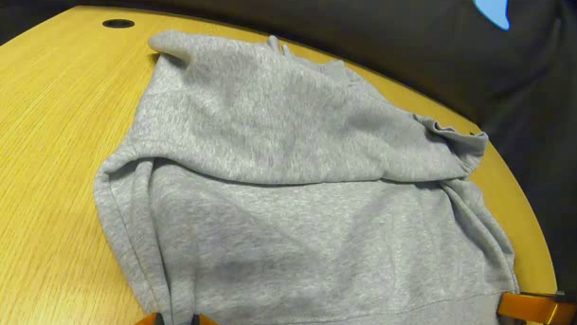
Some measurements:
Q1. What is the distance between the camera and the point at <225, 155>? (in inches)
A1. In this image, the depth of the point at <225, 155> is roughly 8.2 inches.

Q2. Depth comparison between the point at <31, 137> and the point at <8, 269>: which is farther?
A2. Of the point at <31, 137> and the point at <8, 269>, the more distant from the viewpoint is the point at <31, 137>.

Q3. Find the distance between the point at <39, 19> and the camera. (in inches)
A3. Measured from the camera, the point at <39, 19> is 15.3 inches away.

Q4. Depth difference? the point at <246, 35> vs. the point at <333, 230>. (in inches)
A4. With the point at <333, 230> set to zero depth, the point at <246, 35> sits at 12.0 inches.

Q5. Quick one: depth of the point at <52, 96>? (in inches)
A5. The distance from the camera to the point at <52, 96> is 8.7 inches.

